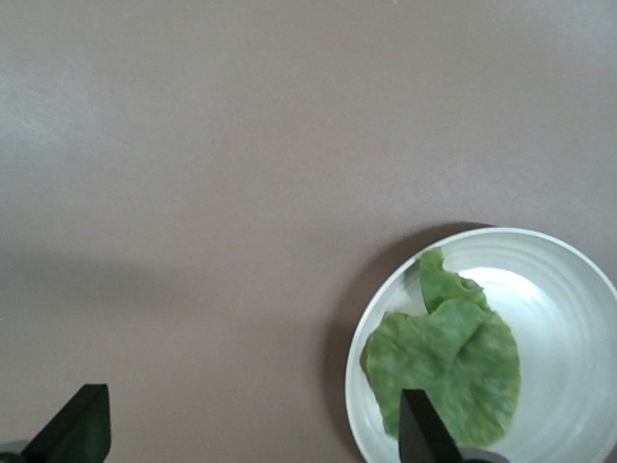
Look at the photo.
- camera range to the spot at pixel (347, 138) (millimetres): 326
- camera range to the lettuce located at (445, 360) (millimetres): 328
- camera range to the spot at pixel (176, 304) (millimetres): 322
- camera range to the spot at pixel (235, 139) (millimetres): 316
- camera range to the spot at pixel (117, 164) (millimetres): 309
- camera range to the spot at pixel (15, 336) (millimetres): 310
